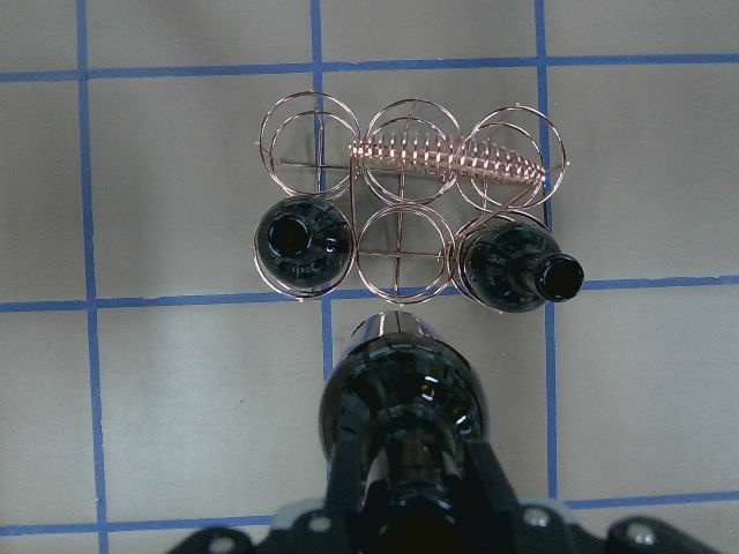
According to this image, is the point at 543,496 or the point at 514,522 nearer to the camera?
the point at 514,522

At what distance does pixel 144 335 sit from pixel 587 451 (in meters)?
0.487

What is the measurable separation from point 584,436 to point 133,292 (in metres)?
0.503

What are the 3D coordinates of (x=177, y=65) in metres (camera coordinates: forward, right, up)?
(0.551, -0.206, 0.216)

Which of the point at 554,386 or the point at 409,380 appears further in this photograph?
the point at 554,386

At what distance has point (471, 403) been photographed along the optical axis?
215 mm

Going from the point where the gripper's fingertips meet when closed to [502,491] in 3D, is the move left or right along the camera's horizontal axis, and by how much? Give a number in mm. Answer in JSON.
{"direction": "right", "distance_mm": 18}

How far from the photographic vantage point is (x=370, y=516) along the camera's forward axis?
117 mm

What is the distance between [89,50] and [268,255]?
345 mm

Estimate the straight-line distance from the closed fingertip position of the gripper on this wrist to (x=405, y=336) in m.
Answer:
0.079

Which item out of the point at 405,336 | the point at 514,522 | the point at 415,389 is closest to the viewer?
the point at 514,522

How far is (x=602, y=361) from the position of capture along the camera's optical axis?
57.2cm

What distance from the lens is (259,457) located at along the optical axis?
56.5 centimetres

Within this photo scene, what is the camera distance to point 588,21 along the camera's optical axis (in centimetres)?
56.1

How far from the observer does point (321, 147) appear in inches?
21.91

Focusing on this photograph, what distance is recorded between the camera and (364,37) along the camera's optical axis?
55.5 centimetres

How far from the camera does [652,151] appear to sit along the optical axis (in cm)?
56.7

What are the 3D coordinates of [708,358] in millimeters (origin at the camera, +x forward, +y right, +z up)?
(575, 359, -92)

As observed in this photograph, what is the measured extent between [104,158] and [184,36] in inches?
5.95

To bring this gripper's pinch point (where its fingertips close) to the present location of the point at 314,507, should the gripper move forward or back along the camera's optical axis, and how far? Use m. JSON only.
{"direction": "back", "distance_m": 0.041}

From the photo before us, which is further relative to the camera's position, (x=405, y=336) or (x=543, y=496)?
(x=543, y=496)

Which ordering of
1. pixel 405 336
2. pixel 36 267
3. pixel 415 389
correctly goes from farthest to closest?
pixel 36 267 > pixel 405 336 > pixel 415 389

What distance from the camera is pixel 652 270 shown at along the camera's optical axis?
57.1 centimetres

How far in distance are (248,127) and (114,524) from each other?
1.453ft

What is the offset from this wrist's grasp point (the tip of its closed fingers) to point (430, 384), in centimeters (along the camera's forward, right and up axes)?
(4.6, 1.0, 1.7)

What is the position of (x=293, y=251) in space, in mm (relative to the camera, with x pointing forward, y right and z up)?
(308, -48, 13)

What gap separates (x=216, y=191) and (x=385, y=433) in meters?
0.440
